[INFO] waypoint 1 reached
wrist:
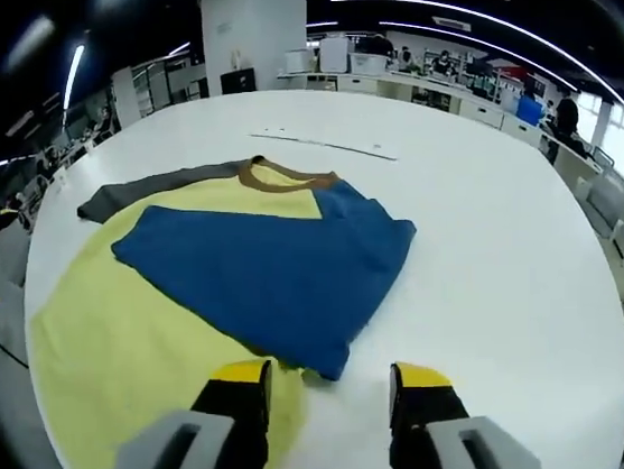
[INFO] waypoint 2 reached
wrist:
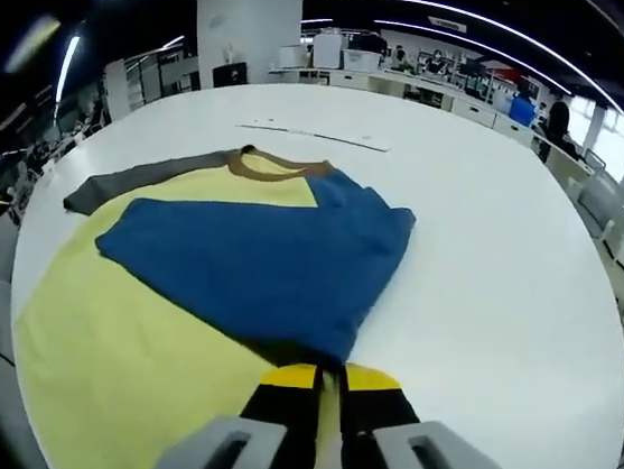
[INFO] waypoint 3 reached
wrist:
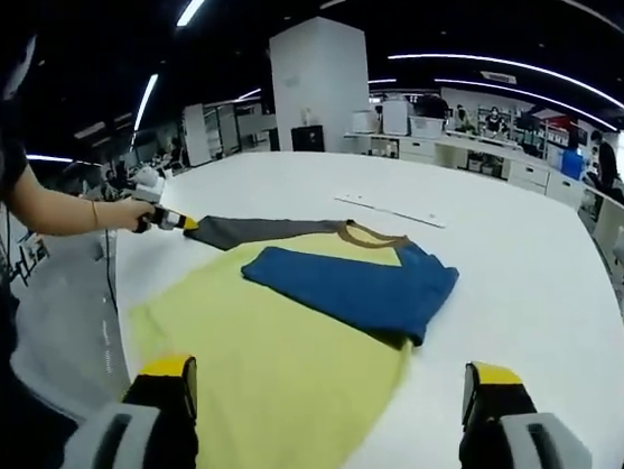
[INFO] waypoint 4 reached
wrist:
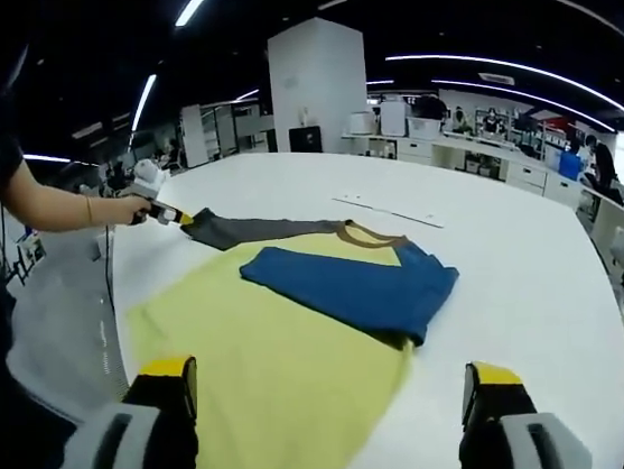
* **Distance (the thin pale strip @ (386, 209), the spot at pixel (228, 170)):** 40 inches
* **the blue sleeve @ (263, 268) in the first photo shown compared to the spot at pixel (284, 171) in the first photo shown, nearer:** the blue sleeve @ (263, 268) in the first photo shown
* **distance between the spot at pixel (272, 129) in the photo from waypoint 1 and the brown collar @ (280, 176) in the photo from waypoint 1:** 9 inches
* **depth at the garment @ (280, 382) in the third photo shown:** 8 inches
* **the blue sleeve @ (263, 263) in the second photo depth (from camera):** 7 inches
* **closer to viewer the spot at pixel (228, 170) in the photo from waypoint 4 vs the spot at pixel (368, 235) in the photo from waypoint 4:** the spot at pixel (368, 235) in the photo from waypoint 4
